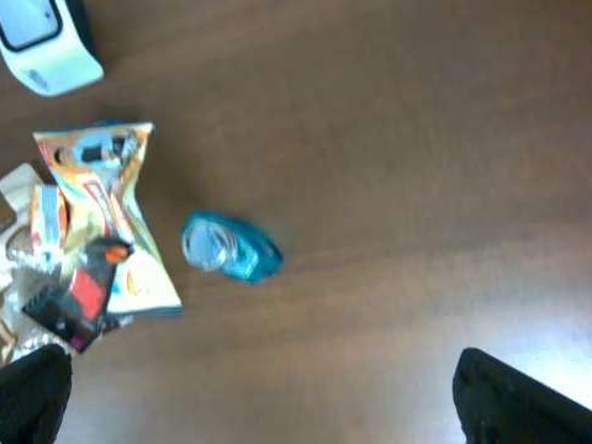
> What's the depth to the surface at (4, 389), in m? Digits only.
0.067
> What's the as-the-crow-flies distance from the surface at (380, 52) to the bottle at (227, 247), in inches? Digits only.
11.7
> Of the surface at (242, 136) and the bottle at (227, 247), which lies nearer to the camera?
bottle at (227, 247)
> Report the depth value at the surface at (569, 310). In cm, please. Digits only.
40.7
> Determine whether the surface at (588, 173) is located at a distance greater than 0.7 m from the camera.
No.
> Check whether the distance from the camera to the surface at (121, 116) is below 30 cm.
No.
